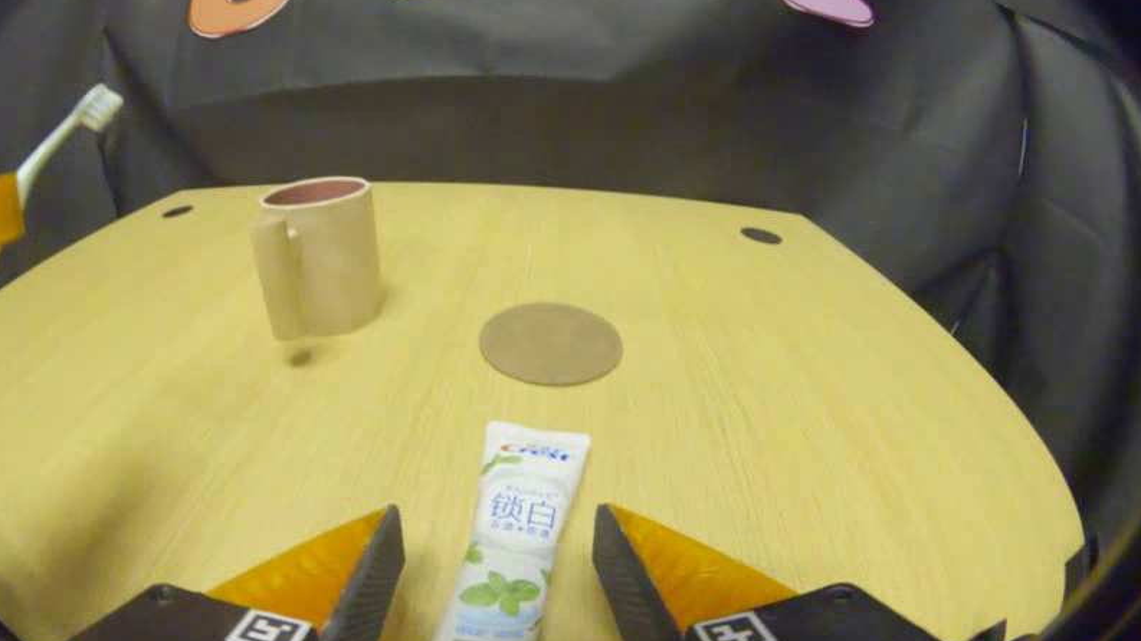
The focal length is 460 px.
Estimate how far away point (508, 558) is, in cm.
14.7
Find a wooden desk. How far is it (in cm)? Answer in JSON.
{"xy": [805, 431], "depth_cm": 22.3}
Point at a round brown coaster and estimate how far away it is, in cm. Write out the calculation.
Location: (550, 345)
Edge pixels: (479, 344), (622, 344)
Apparent size = 622 - 479 = 143 px
Actual size ~ 9.6 cm
Distance from the camera = focal length * actual size / apparent size = 460 * 9.6 / 143 = 30.9 cm
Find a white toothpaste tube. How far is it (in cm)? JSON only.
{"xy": [507, 555], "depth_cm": 14.8}
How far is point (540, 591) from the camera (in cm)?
13.7
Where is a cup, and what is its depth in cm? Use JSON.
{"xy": [317, 255], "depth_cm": 27.2}
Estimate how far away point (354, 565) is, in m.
0.103
